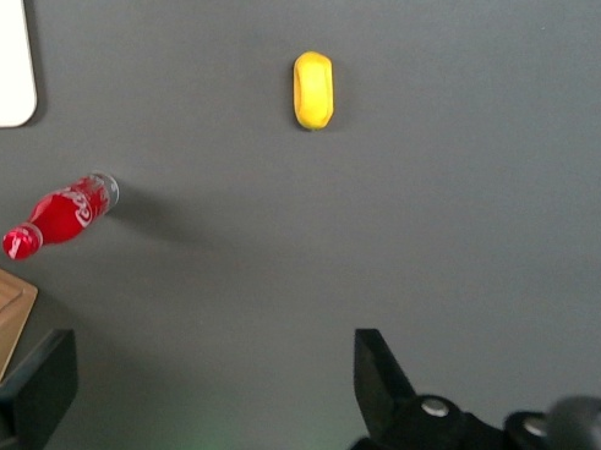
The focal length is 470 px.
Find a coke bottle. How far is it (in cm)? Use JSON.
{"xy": [66, 212], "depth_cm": 47.6}
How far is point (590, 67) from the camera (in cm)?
50.8
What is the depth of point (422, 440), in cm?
8.4
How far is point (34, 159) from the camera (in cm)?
59.0
